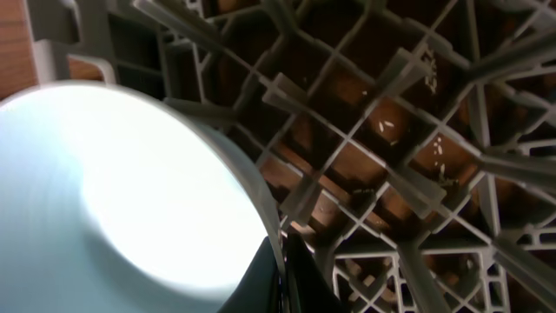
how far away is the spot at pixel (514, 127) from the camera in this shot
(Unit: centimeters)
15.9 centimeters
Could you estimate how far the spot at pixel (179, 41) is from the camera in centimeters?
20.5 centimeters
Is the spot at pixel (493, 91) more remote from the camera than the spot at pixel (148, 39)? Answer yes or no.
no
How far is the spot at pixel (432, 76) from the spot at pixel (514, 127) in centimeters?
5.4 centimeters
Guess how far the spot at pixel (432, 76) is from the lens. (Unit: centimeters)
18.0 centimeters
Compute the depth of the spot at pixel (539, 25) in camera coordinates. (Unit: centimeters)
14.9 centimeters
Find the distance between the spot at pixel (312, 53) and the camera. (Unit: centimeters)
18.8 centimeters
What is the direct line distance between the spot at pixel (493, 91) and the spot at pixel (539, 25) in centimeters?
3.7 centimeters
